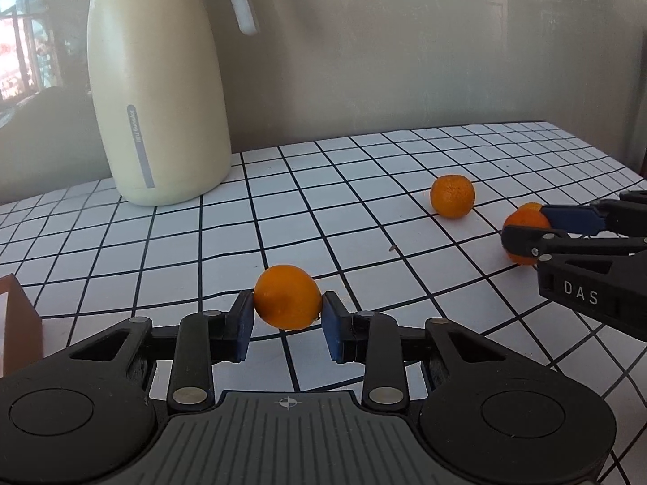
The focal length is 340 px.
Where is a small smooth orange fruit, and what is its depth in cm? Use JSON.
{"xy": [286, 297], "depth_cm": 14.0}
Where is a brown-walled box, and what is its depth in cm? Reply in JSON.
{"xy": [18, 321], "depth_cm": 14.6}
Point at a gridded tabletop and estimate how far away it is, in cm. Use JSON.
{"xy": [208, 250], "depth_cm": 25.2}
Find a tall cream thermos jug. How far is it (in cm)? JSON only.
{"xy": [158, 88], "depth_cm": 25.5}
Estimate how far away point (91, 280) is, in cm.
22.9
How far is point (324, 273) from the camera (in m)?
0.222
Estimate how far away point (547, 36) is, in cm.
42.6
